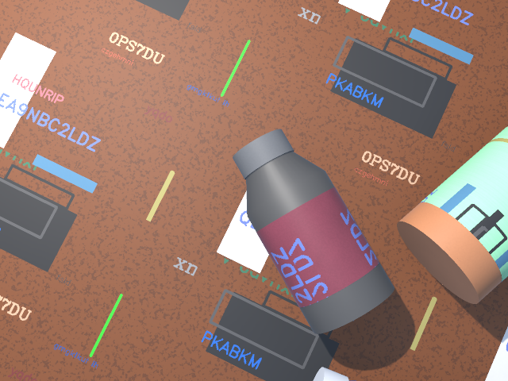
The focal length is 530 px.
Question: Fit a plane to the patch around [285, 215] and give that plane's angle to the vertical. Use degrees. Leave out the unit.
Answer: 70

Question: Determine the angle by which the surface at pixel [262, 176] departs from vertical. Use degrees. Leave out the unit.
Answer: 52

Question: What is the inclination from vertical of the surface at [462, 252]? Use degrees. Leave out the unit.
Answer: 85

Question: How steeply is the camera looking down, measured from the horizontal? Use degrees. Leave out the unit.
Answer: 83

